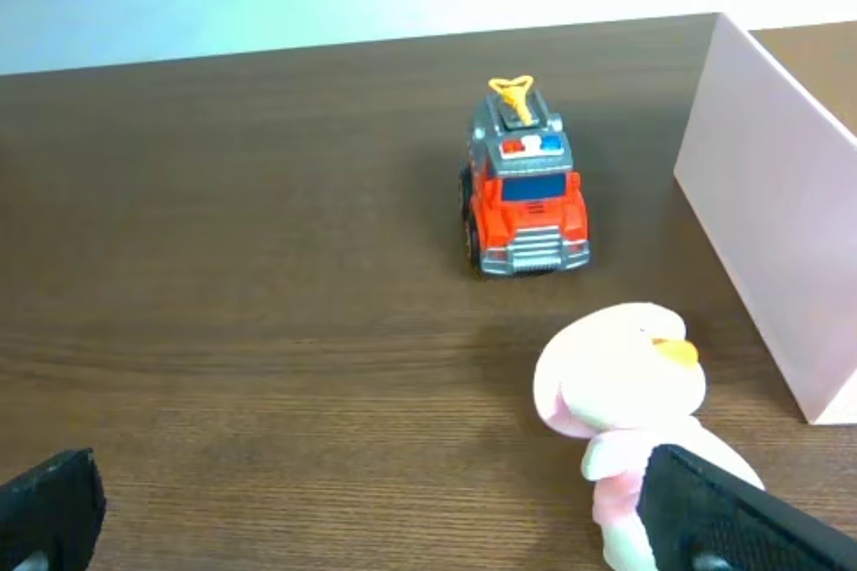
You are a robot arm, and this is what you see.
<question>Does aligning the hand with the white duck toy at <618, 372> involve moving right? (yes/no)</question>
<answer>yes</answer>
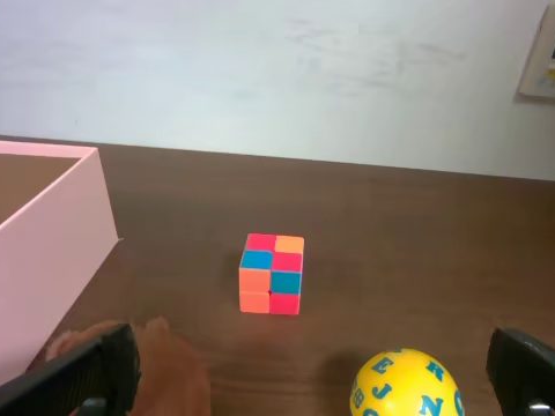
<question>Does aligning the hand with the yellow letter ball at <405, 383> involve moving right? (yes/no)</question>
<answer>yes</answer>
